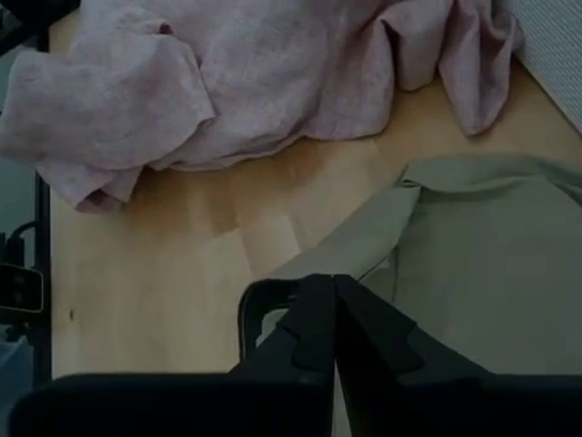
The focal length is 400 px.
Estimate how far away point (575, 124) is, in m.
0.274
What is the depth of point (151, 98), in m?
0.298
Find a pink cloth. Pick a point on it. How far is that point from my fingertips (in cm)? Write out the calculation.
Where the fingertips would meet: at (332, 290), depth ≈ 10.9 cm
Pink cloth: at (194, 81), depth ≈ 30.5 cm
Ahead = object depth − fingertip depth = 30.5 − 10.9 = 19.6 cm
Right of the fingertips ≈ -8.7 cm
Down from the fingertips ≈ -12.7 cm
Straight-line distance = √(ahead² + right² + down²) = √(19.6² + (-8.7)² + (-12.7)²) = 24.9 cm
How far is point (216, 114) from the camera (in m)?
0.308
